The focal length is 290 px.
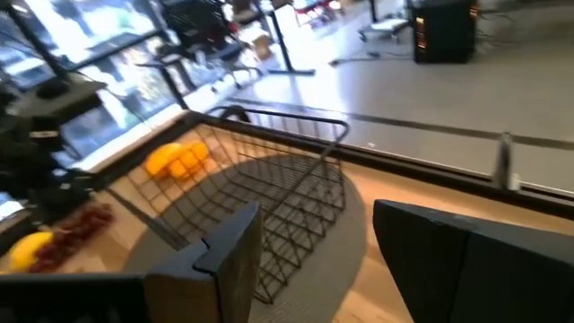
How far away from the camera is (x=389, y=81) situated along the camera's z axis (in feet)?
8.771

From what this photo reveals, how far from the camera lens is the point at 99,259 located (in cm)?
47.0

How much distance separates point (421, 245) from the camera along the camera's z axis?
0.242 feet

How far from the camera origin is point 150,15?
3179mm

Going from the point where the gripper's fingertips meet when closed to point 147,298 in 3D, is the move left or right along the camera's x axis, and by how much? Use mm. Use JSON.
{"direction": "left", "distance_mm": 29}

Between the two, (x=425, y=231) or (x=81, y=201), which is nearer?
(x=425, y=231)

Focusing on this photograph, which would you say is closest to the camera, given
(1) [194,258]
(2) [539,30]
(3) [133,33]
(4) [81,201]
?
(1) [194,258]

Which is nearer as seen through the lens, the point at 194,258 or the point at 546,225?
the point at 194,258

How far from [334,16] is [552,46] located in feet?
10.015

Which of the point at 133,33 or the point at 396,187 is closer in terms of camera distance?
the point at 396,187

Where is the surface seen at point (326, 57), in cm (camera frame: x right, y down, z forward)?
(42.3, -130.9, 364.9)

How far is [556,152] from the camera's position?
147.4cm

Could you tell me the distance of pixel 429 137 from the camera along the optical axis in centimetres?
185.9

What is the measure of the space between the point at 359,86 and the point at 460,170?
252.8 centimetres

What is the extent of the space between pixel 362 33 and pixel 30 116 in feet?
13.225

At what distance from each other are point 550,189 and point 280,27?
353.8 centimetres

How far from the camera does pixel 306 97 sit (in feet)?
9.524

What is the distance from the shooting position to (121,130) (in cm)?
329.8

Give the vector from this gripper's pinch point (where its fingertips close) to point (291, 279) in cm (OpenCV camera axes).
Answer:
(-1.2, 12.1, 23.7)

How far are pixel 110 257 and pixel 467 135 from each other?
1.914 metres

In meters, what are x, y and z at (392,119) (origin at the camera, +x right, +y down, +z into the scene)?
(0.739, -0.312, 2.146)

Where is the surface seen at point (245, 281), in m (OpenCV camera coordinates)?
(-0.013, 0.032, 0.079)

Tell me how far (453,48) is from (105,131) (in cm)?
363.2

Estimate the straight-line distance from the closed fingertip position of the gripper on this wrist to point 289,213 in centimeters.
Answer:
32.5

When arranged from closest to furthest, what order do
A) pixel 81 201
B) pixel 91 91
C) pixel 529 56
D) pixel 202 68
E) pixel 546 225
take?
pixel 546 225, pixel 81 201, pixel 91 91, pixel 529 56, pixel 202 68

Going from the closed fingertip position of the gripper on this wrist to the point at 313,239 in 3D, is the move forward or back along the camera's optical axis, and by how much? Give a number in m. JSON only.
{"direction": "forward", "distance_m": 0.273}

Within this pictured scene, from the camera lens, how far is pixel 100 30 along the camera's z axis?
2960 millimetres
